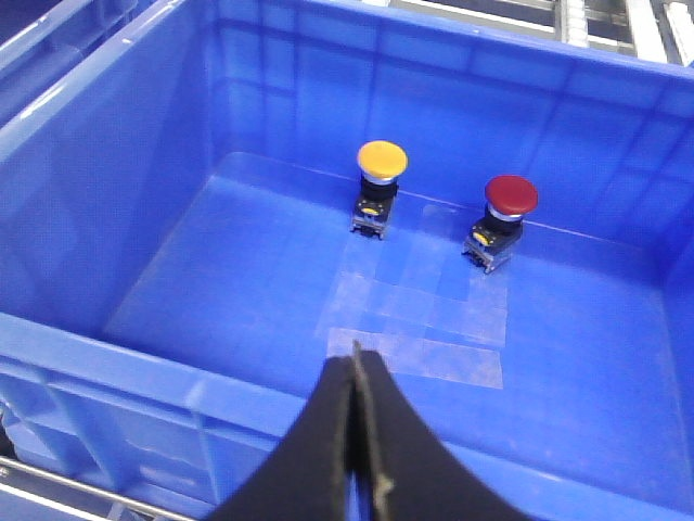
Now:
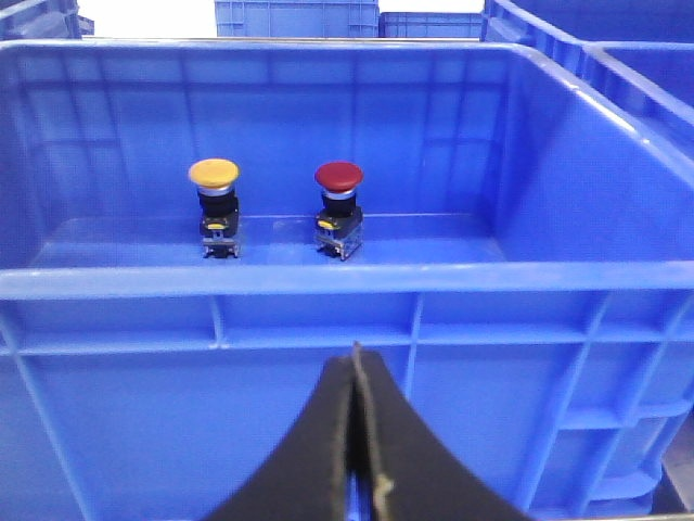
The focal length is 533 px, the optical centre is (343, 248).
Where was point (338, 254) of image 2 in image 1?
[484, 265]
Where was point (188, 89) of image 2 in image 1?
[377, 59]
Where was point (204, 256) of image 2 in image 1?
[350, 230]
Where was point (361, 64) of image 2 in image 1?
[576, 74]
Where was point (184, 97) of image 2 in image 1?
[371, 66]
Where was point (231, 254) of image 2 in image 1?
[376, 235]
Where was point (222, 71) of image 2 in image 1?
[419, 49]
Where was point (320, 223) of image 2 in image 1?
[475, 234]
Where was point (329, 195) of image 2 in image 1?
[494, 213]
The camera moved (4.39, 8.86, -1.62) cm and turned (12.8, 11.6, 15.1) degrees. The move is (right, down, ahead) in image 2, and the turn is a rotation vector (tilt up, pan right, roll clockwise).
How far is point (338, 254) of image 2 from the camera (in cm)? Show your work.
Same point in image 1: (484, 265)
Lens distortion: small
Corrected for the turn = (484, 265) rotated by (-12.8, -11.6, -15.1) degrees = (391, 360)
Shift in y = 360 - 254 = 106 px
Pixels from centre = 360 - 248 = 112 px
Depth = (focal length * move down - pixels from centre * move ahead) / shift = (533 * 8.86 - 112 * (-1.62)) / 106 = (4722.38 - (-181.44)) / 106 = 4903.82 / 106 = 46.3 cm
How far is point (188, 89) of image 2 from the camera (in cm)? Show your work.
Same point in image 1: (377, 59)
Lens distortion: small
Corrected for the turn = (377, 59) rotated by (-12.8, -11.6, -15.1) degrees = (237, 194)
Shift in y = 194 - 89 = 105 px
Pixels from centre = 194 - 248 = -54 px
Depth = (focal length * move down - pixels from centre * move ahead) / shift = (533 * 8.86 - (-54) * (-1.62)) / 105 = (4722.38 - 87.48) / 105 = 4634.9 / 105 = 44.1 cm
